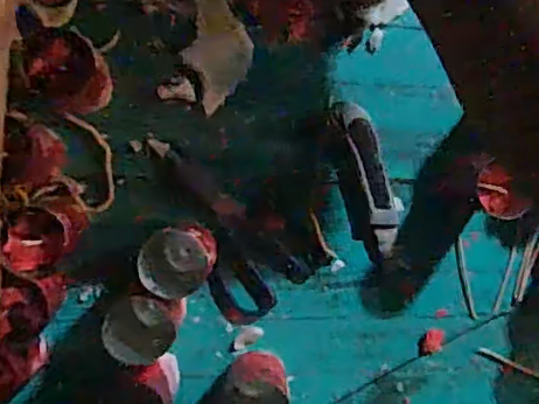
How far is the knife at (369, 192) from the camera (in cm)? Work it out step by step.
Edge pixels: (340, 100), (384, 258)
Physical size across the line of sight ≈ 14.8 cm
Apparent size = sqrt((384 - 340)^2 + (258 - 100)^2) = 164 px
Focal length ≈ 680 px
Depth = focal length * physical size / apparent size = 680 * 14.8 / 164 = 61.4 cm
